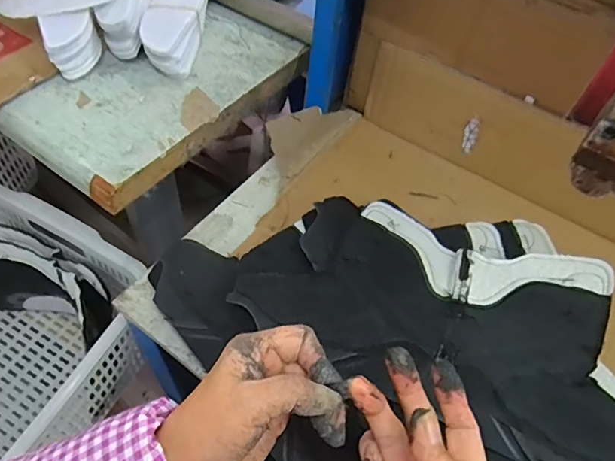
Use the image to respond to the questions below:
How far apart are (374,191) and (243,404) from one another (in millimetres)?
433

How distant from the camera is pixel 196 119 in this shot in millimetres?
632

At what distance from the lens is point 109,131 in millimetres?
605

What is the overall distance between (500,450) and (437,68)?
444 mm

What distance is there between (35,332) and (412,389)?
766 mm

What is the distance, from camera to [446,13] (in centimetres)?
56.1

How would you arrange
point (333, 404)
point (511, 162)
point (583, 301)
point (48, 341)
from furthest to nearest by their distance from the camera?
point (48, 341) → point (511, 162) → point (583, 301) → point (333, 404)

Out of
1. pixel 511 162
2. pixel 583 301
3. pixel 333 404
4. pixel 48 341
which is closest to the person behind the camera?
pixel 333 404

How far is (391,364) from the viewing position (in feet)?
0.977

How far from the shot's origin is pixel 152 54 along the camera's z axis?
68.0 cm

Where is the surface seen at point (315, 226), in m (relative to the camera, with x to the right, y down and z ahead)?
(0.009, -0.004, 0.529)

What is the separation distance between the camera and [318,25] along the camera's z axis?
1.879ft

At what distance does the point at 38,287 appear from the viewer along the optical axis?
2.559ft

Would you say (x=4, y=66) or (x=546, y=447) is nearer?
(x=546, y=447)

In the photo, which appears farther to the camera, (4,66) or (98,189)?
(4,66)

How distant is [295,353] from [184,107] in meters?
0.465

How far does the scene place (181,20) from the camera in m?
0.679

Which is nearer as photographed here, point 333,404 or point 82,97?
point 333,404

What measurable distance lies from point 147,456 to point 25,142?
1.665 feet

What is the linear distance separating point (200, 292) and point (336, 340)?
0.517 feet

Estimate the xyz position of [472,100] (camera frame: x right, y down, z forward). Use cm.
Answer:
(20.6, -16.3, 60.6)

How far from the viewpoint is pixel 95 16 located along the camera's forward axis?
0.690 metres

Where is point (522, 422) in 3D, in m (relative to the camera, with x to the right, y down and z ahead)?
(0.183, 0.164, 0.403)
